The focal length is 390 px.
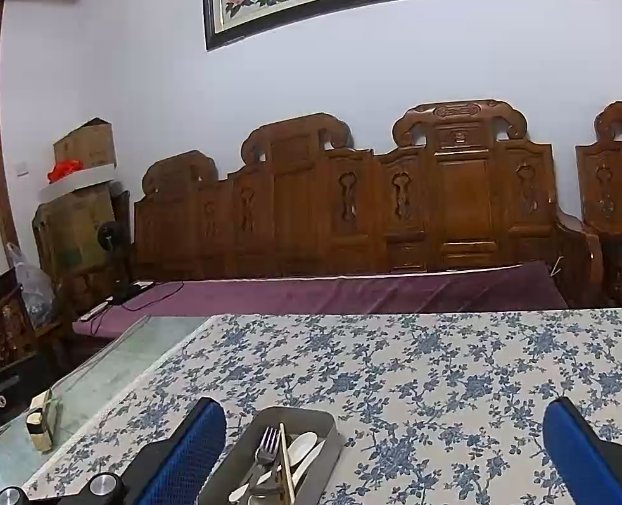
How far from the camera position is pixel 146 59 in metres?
1.934

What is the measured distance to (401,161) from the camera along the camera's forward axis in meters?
1.487

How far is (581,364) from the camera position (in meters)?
0.533

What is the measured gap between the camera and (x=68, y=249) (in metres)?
1.852

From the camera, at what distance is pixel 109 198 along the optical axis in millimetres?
2093

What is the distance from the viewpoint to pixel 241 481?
0.464m

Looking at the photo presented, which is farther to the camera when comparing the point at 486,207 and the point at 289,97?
the point at 289,97

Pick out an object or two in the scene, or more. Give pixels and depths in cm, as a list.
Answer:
- fork (264, 447): 50.3 cm

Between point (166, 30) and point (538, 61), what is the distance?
6.116ft

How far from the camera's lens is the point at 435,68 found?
1.375 m

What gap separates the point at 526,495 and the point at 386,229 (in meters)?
1.245

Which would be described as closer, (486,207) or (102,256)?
(486,207)

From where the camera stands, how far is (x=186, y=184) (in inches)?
76.48

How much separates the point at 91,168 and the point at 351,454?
2.194m

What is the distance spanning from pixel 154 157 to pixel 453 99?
158.9 cm

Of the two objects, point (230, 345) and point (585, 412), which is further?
point (230, 345)

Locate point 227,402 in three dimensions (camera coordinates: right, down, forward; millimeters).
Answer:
(-160, 265, 663)

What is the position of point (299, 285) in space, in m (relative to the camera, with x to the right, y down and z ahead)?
(-0.047, 0.128, 1.551)
